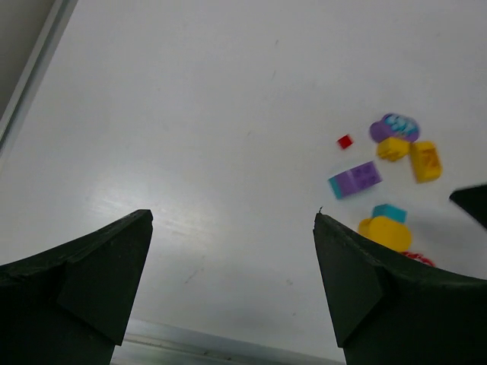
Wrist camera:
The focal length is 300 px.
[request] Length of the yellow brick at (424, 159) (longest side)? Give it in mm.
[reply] 59
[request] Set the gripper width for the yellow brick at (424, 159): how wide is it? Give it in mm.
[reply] 40
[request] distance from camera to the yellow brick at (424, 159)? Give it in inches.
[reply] 17.3
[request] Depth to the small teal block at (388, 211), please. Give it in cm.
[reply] 40.2
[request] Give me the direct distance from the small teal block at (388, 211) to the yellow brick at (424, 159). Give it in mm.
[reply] 111
